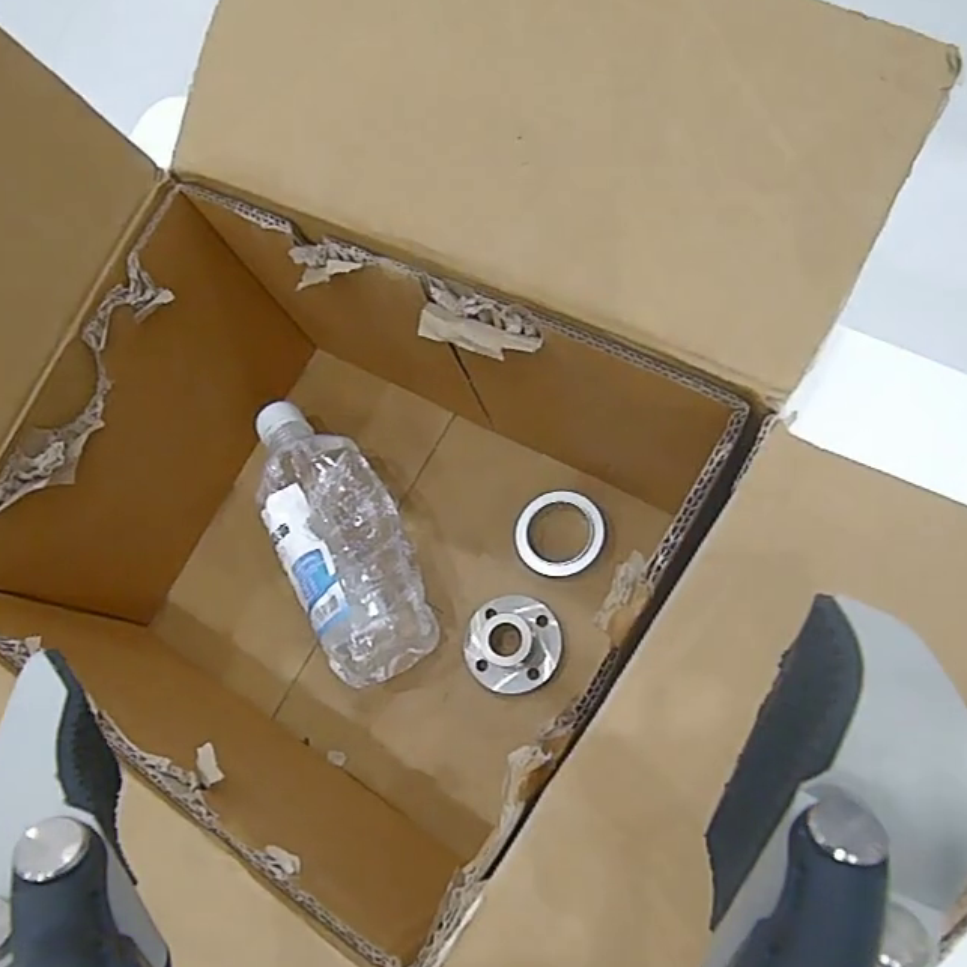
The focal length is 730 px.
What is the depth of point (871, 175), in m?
0.223
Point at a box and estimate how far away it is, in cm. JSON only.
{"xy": [14, 358], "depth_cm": 34.3}
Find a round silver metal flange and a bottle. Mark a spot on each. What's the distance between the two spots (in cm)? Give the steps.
Round silver metal flange: pixel (516, 644), depth: about 41.5 cm
Bottle: pixel (328, 512), depth: about 41.0 cm
Gap across the image: about 12.9 cm
Depth gap = 41.5 - 41.0 = 0.5 cm
Straight-line distance = sqrt(gap across the image^2 + depth gap^2) = sqrt(12.9^2 + 0.5^2) = 12.9 cm
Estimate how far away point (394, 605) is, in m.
0.397
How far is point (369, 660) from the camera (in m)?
0.394
